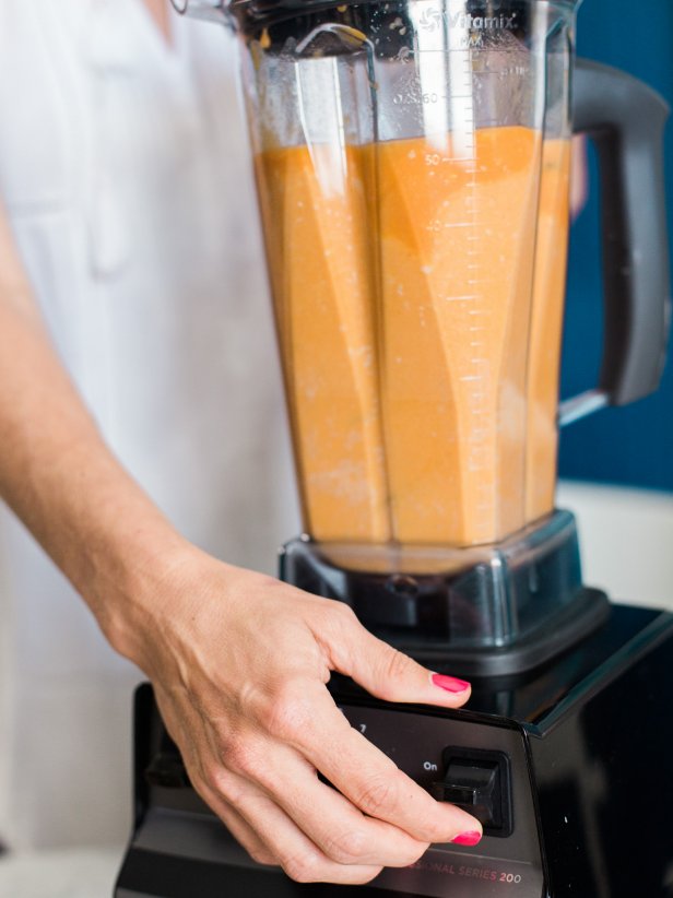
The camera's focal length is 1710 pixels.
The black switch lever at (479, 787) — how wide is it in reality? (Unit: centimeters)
The black switch lever at (479, 787) has a width of 2.6 cm.

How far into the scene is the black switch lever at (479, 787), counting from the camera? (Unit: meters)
Along the camera's viewing axis, the black switch lever at (479, 787) is 0.657 m out.

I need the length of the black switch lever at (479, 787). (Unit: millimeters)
Lengthwise, the black switch lever at (479, 787) comes in at around 40 mm.

